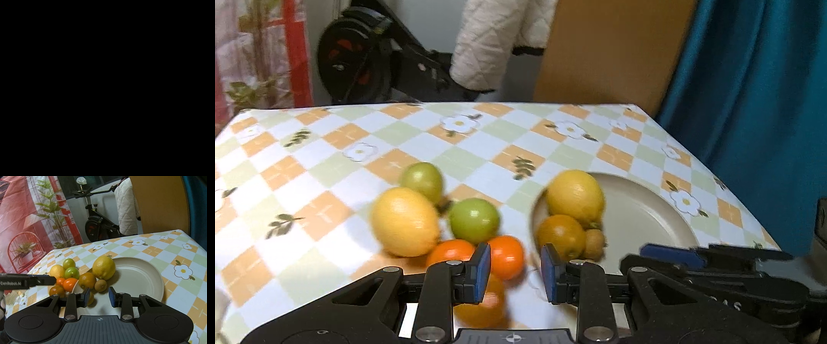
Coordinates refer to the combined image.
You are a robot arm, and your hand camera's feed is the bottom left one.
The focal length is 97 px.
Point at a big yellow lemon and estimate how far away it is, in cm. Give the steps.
Pixel: (104, 267)
Endpoints: (95, 276), (112, 259)
Size in the image = √((112 - 95)² + (276 - 259)²) = 24 px
Actual size ≈ 5.5 cm
Depth = focal length · actual size / size in the image = 97 · 5.5 / 24 = 22.2 cm
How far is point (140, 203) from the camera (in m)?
0.435
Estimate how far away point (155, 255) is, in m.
0.261
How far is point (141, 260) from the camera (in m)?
0.219
